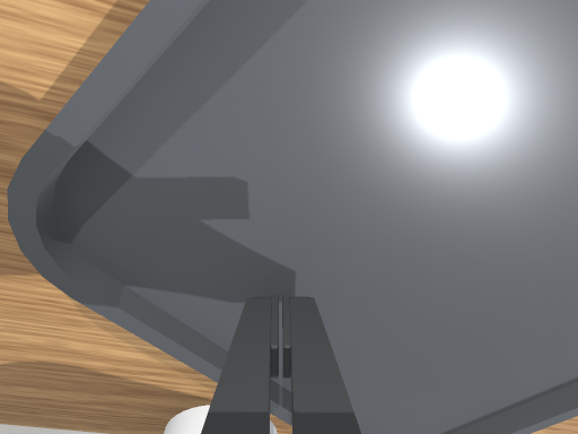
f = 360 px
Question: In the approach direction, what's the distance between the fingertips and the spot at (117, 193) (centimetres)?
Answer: ~0.6 cm

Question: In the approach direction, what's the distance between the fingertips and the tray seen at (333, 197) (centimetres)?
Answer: ~0.7 cm

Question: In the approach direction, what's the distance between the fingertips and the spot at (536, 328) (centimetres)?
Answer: ~0.8 cm

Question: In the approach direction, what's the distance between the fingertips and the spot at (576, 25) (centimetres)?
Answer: ~0.7 cm

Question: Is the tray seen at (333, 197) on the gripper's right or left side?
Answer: right

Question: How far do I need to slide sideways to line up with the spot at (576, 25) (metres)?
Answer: 0.057 m to the right

